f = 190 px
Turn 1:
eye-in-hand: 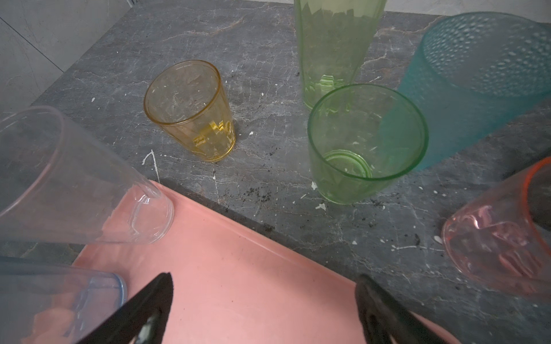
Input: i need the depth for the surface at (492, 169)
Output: About 20.3 cm from the camera.
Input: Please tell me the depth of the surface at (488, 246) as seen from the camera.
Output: Its depth is about 13.0 cm.
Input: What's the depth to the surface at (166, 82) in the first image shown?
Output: About 21.5 cm.
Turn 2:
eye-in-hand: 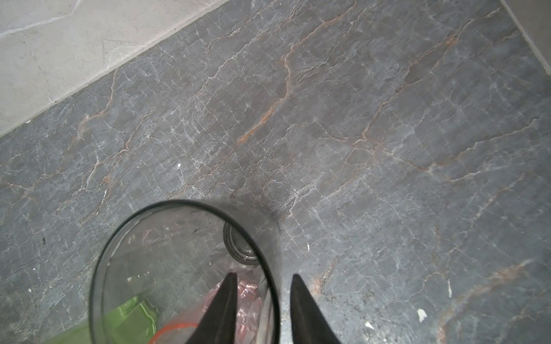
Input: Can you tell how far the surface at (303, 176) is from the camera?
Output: It's roughly 21.0 cm from the lens.
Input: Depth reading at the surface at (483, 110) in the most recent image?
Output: Its depth is about 18.4 cm.
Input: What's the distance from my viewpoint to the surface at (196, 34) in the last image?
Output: 25.1 cm or so.
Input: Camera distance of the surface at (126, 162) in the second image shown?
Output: About 25.3 cm.
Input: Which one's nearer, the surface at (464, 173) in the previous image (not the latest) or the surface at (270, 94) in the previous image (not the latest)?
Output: The surface at (464, 173) in the previous image (not the latest) is closest.
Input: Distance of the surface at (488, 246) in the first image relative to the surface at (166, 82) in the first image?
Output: ~30.7 cm
